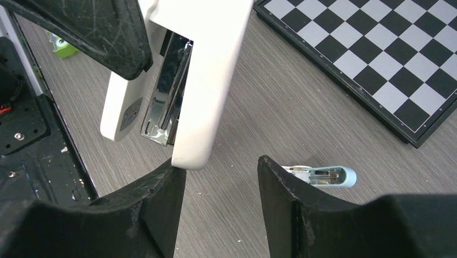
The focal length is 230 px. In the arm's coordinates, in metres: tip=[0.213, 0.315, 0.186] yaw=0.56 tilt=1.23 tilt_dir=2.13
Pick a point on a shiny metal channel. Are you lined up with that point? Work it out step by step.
Shiny metal channel: pixel (164, 102)
Spot straight below the gripper: (220, 160)
Gap right in the picture ≈ -0.022 m
Gap up in the picture ≈ 0.012 m
Picture right, in the arm's axes = (cos(yaw), sin(yaw)) = (cos(0.56), sin(0.56)) = (0.847, 0.531)
Picture up, in the arm's axes = (-sin(yaw), cos(yaw)) = (-0.531, 0.847)
Move = gap right × picture right + gap up × picture up = -0.022 × (0.847, 0.531) + 0.012 × (-0.531, 0.847) = (-0.025, -0.002) m
New position = tip + move = (0.213, 0.315) + (-0.025, -0.002) = (0.188, 0.313) m
Length of the move = √((-0.025)² + (-0.002)²) = 0.025 m
Lined up (within 0.02 m)? 0.025 ≥ 0.02, so no
